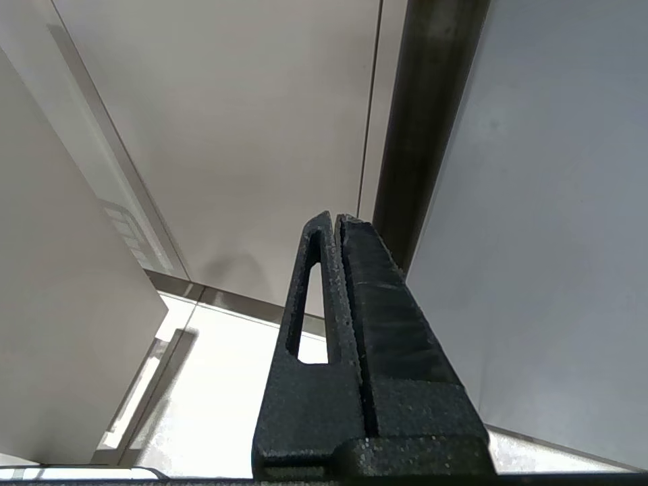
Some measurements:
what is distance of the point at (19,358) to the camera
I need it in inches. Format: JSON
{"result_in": 19.1}
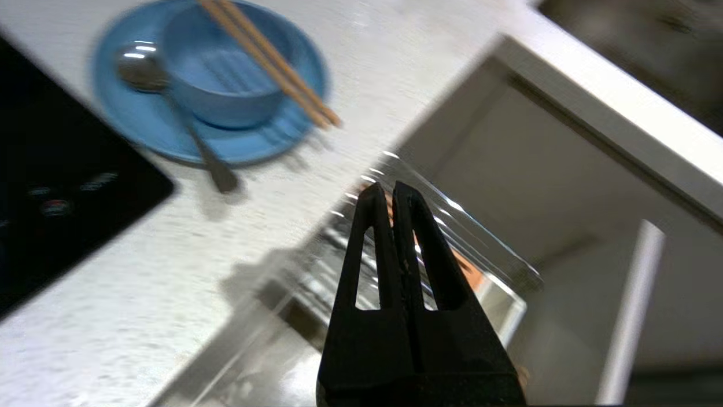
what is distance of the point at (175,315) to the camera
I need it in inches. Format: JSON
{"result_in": 10.2}
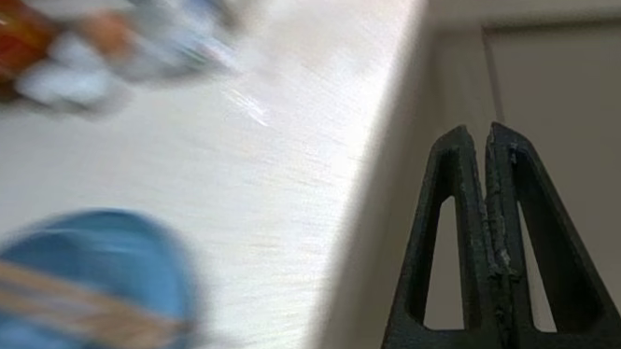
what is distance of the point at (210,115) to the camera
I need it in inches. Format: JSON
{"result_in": 21.1}
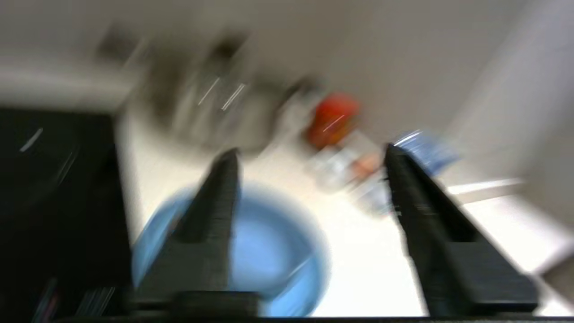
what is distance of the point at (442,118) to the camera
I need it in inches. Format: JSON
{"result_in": 18.2}
